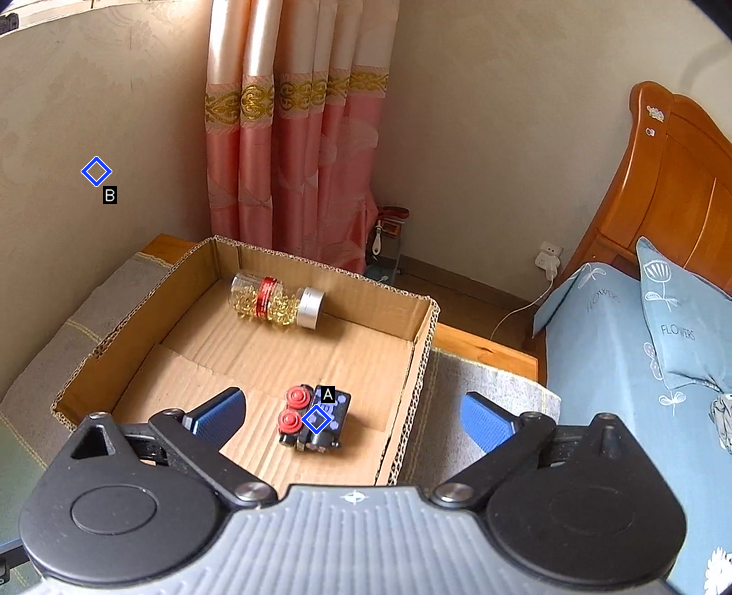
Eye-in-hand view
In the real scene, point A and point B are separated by 40.1 centimeters, point to point.
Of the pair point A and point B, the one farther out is point B.
